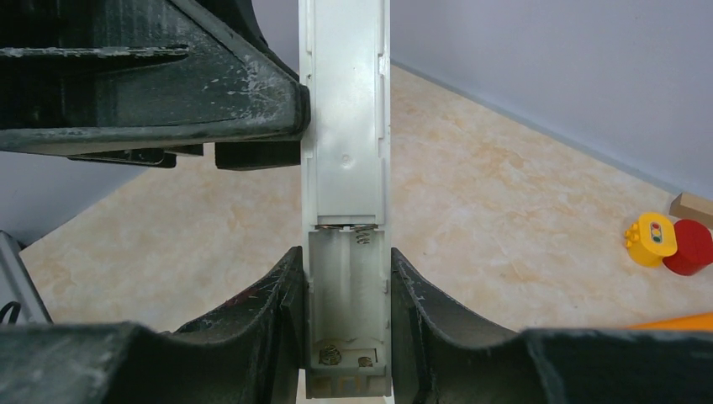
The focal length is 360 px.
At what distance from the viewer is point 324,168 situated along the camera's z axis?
11.6cm

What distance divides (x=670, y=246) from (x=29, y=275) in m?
0.858

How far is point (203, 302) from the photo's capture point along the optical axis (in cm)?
47.1

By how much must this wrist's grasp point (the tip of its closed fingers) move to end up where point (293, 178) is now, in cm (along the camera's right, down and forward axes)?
(-9.8, -6.1, 43.4)

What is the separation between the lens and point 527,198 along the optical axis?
0.526 m

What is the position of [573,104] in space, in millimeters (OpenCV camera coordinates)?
(338, -155, 563)

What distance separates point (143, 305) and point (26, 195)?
0.965 feet

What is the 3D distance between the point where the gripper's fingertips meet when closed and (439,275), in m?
0.343

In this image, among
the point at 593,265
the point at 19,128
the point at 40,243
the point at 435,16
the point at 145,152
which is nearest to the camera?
the point at 19,128

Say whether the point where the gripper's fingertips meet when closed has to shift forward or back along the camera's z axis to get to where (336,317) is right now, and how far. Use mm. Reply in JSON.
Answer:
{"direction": "back", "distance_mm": 28}

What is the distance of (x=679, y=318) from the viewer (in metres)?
0.394

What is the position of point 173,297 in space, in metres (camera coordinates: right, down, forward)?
(-0.242, 0.123, 0.478)

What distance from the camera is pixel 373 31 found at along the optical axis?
0.374 feet

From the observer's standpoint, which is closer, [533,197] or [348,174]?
[348,174]

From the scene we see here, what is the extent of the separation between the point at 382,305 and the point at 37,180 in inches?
26.73

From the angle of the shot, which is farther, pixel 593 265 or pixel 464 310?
pixel 593 265

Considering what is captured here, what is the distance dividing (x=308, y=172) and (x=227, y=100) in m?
0.033

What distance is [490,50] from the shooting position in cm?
60.5

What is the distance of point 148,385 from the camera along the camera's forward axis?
0.038 m

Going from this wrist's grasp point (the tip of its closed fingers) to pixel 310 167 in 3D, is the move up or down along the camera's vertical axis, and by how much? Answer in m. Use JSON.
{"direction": "up", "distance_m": 0.032}

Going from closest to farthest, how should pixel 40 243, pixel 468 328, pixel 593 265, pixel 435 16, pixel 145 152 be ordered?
pixel 468 328, pixel 145 152, pixel 593 265, pixel 40 243, pixel 435 16

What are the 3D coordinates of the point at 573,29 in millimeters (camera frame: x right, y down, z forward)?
(300, -242, 497)

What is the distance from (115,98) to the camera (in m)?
0.100

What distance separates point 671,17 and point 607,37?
65 mm

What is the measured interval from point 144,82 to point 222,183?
516mm

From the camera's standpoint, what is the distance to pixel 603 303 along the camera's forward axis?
1.407 feet

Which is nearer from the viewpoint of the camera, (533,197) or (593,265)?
(593,265)
